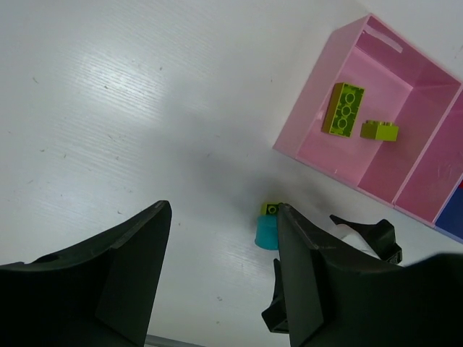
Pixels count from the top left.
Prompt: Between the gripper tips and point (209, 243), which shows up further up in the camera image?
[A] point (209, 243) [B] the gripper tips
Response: [B] the gripper tips

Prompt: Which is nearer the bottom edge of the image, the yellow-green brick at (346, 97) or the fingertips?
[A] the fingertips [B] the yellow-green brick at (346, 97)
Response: [A] the fingertips

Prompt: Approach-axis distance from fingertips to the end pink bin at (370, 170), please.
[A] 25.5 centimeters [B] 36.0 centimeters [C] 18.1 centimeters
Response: [C] 18.1 centimeters

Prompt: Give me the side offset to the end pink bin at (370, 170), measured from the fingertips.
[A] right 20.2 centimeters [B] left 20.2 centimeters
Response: [A] right 20.2 centimeters

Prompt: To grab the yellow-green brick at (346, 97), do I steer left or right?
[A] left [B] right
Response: [B] right

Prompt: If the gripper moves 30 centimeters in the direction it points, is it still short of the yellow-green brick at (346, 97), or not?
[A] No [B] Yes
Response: [A] No

